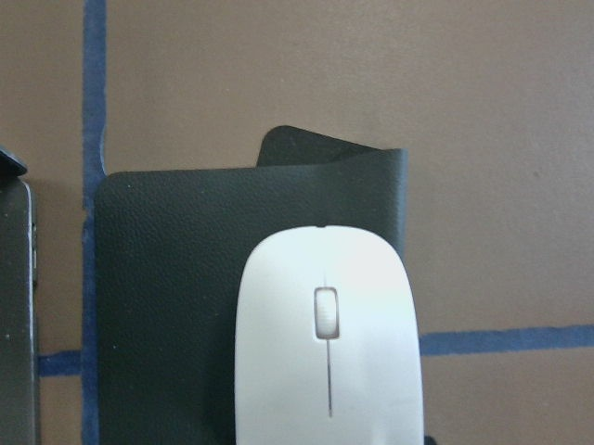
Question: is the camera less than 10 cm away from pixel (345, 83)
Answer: no

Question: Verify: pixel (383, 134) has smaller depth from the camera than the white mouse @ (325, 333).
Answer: no

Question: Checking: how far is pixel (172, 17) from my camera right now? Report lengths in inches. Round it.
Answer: I'd say 8 in.

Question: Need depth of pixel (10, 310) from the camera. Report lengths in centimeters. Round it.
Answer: That's 16 cm.

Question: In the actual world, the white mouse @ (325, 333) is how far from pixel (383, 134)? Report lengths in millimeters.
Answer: Somewhere around 95 mm.

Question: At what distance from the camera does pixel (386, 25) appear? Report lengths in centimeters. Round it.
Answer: I'd estimate 20 cm.

